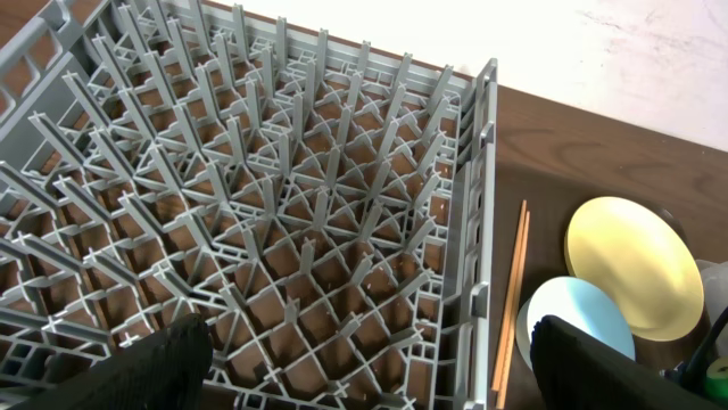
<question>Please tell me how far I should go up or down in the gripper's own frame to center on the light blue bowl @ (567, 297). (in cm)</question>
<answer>Down by 19.5 centimetres</answer>
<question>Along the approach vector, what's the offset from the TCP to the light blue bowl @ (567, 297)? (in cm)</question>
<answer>24.7 centimetres</answer>
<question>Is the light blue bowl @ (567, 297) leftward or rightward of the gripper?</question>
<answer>Right</answer>
